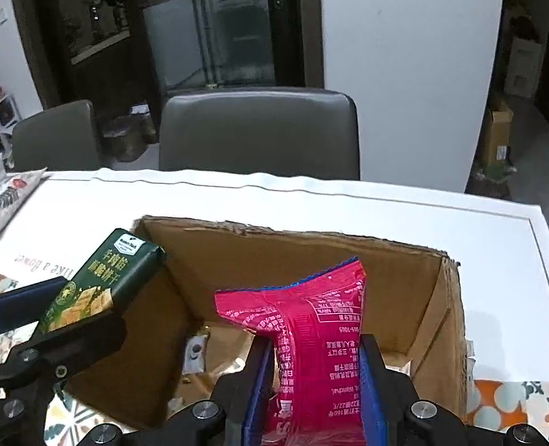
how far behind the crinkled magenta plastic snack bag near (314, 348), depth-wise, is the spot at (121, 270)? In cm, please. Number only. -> 4.6
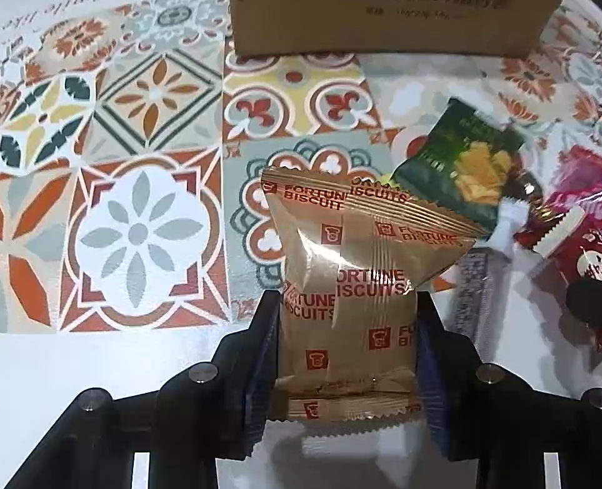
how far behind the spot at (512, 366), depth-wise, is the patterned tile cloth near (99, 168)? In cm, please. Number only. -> 4.6
